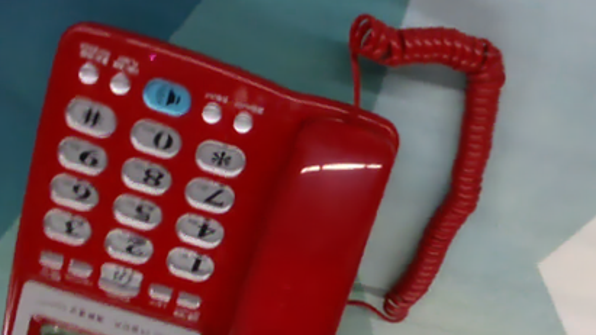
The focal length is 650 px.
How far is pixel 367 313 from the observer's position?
36.8 cm

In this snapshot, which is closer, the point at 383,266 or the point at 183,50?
the point at 183,50

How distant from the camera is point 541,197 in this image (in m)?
0.325

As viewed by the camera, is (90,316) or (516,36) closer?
(516,36)

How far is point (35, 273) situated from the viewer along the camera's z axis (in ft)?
1.046

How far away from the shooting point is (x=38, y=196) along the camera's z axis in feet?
1.011

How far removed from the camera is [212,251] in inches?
12.22

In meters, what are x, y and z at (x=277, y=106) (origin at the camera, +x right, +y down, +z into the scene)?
(-0.009, -0.027, 0.293)

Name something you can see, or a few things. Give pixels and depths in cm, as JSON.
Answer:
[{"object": "handset", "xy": [313, 235], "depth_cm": 30.3}, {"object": "telephone", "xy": [155, 222], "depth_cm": 30.6}, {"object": "phone cradle", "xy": [163, 261], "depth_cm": 31.2}]

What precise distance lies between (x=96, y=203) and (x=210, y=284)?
0.066 m

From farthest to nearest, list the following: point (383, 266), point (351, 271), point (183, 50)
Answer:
point (383, 266) → point (351, 271) → point (183, 50)

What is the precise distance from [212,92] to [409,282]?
0.468 feet

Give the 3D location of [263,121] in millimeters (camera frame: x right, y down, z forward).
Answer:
(-16, -21, 295)

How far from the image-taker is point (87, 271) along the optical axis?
0.315 m

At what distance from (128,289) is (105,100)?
91mm

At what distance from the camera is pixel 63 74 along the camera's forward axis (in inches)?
11.57

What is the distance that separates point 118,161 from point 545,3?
20.1 cm

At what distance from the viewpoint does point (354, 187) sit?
0.295m
